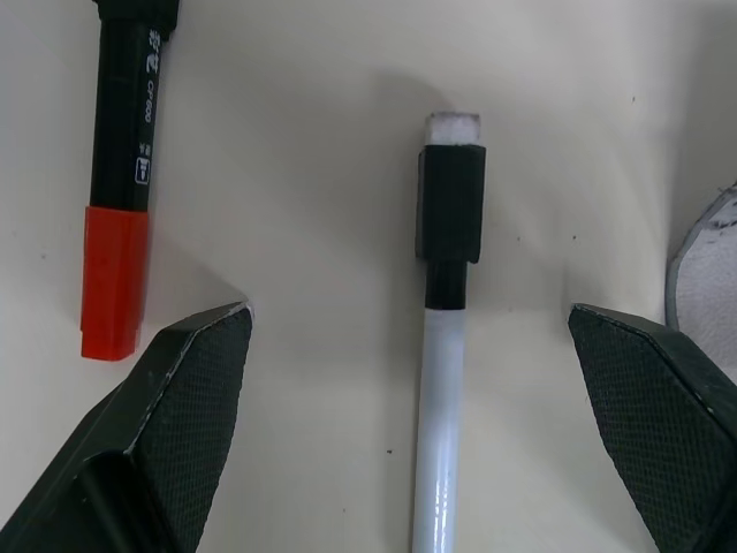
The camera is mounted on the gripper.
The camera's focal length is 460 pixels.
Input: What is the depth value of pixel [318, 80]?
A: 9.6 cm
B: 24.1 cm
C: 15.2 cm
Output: A
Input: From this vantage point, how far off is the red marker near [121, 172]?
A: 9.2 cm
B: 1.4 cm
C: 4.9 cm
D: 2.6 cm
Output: A
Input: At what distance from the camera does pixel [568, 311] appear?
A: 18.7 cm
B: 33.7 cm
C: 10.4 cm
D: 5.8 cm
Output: C
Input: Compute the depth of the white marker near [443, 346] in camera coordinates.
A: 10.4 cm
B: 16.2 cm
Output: A
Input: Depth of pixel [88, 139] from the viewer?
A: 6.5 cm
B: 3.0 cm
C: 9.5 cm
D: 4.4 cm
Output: C
